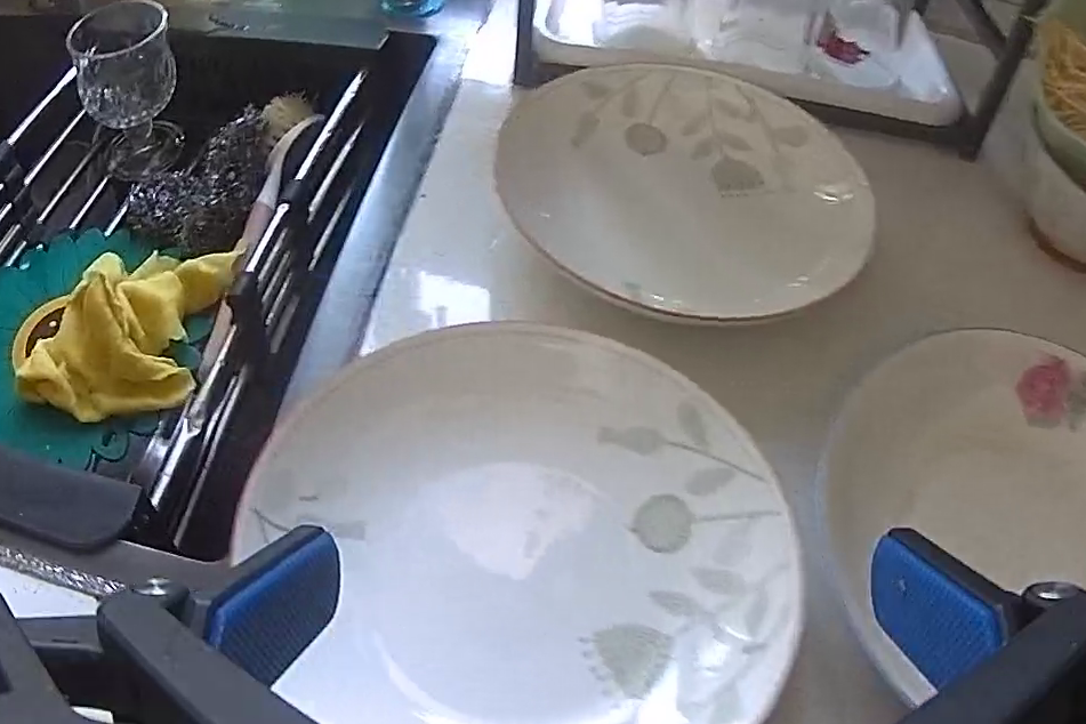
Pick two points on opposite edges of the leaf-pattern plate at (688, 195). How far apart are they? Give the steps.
Real size ≈ 18.0 cm
Opposite edges: (496, 169), (875, 219)
Size in the image = √((875 − 496)² + (219 − 169)²) = 382 px
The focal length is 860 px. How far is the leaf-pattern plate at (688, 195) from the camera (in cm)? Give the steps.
Depth = focal length × real size ÷ size in the image = 860 × 18.0 ÷ 382 = 40.5 cm
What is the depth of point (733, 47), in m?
0.515
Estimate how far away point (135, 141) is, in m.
0.495
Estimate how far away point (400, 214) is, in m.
0.403
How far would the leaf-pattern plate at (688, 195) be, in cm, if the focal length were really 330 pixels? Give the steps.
Depth = focal length × real size ÷ size in the image = 330 × 18.0 ÷ 382 = 15.5 cm
